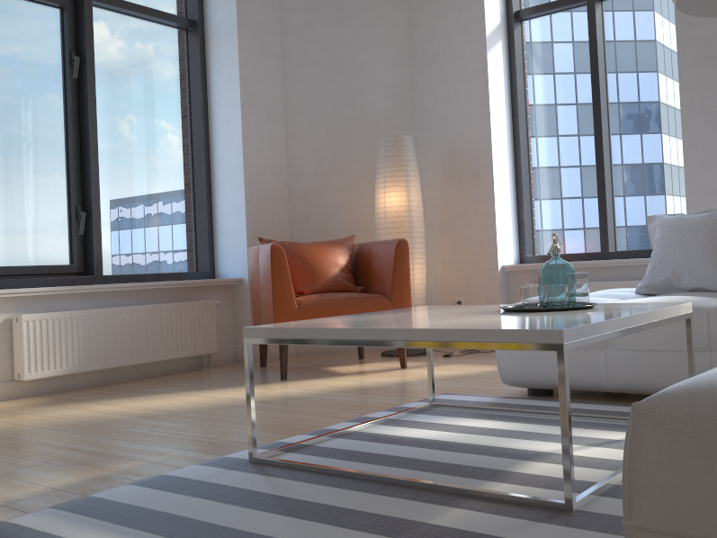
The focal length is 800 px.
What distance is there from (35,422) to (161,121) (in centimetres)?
268

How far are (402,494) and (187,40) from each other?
15.0 feet

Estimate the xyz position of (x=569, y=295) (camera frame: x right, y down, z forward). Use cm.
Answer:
(72, 9, 272)

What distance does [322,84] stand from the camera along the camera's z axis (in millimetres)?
6001

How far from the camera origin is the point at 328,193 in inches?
236

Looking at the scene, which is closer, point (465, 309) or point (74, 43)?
point (465, 309)

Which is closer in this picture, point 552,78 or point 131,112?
point 131,112

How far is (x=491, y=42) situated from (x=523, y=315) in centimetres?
374

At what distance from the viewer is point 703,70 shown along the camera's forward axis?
4802 millimetres

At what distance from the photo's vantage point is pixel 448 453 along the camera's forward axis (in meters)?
2.56

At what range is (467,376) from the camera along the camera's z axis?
14.5 ft

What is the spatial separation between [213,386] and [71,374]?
34.0 inches

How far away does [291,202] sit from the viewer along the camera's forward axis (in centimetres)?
596

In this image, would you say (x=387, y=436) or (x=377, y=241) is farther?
(x=377, y=241)

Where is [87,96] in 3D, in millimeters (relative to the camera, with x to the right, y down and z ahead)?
(-1717, -1092, 5021)

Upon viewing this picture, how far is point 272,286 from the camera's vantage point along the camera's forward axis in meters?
4.58

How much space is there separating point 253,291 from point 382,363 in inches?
37.8

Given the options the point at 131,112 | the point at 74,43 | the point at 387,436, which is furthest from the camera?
the point at 131,112

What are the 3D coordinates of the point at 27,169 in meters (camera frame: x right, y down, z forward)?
(-2.01, -0.60, 4.81)

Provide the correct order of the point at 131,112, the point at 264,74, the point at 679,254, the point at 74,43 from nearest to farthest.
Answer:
the point at 679,254 → the point at 74,43 → the point at 131,112 → the point at 264,74

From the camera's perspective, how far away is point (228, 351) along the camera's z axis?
5.61 meters

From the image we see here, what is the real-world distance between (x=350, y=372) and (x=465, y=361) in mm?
781

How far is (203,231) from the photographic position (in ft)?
19.0
